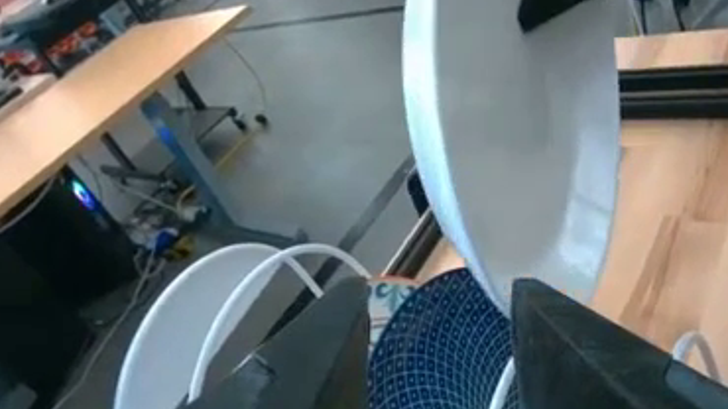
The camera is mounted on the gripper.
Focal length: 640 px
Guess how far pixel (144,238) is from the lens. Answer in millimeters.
2709mm

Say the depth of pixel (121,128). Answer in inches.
131.4in

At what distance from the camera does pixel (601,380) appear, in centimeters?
7.1cm

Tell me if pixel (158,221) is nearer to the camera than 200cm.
no

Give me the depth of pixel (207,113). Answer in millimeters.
3259mm

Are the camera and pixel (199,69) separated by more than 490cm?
no

